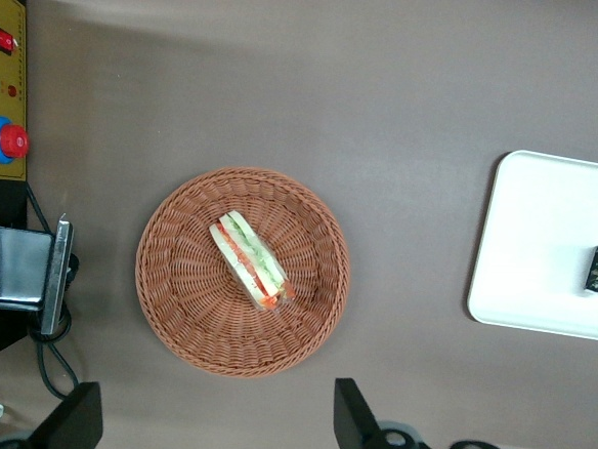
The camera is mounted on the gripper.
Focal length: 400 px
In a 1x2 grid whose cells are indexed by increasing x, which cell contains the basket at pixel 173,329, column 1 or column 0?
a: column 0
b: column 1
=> a
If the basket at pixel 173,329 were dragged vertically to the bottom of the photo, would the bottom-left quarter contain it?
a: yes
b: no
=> a
